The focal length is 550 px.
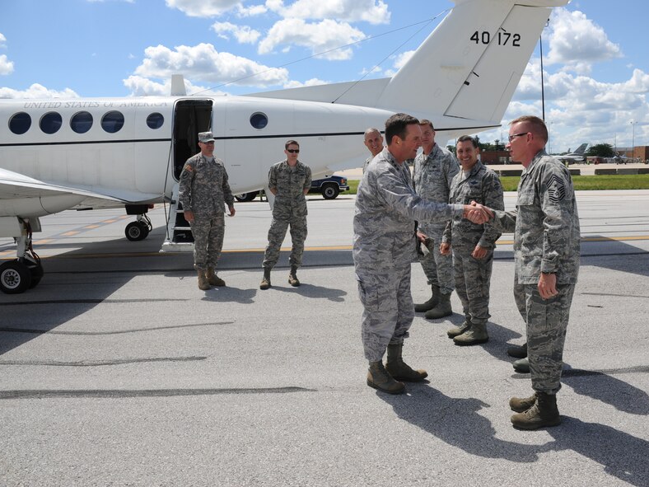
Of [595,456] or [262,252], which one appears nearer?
[595,456]

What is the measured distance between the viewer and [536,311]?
3.55 metres

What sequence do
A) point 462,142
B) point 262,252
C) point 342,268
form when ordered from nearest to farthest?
point 462,142, point 342,268, point 262,252

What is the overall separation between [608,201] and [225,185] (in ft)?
56.3

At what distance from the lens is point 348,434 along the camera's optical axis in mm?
3522

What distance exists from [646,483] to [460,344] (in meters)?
2.38

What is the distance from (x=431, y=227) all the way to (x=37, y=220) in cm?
633

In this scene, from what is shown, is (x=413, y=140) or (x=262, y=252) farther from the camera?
(x=262, y=252)

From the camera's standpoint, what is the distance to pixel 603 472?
3.01 metres

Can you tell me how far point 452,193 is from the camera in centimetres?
543

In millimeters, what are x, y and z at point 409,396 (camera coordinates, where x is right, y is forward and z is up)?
(640, 4131, -1149)

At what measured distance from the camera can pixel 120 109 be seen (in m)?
10.5

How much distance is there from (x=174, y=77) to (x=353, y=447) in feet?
33.0

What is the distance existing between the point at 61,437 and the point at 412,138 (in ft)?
10.1

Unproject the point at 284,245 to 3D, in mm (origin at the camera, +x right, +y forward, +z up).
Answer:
(-873, 12108, -36)

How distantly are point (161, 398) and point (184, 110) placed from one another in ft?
25.8

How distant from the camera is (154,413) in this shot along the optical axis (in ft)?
12.8

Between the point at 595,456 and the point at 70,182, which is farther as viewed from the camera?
the point at 70,182

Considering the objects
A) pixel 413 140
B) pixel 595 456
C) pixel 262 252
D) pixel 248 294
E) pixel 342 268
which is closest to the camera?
pixel 595 456

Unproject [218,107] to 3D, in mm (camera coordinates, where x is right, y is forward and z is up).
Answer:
(-2041, 10688, 2623)

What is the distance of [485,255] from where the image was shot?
4.87 m

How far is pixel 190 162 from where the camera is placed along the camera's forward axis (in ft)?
26.1

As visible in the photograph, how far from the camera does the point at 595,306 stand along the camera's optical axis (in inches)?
252
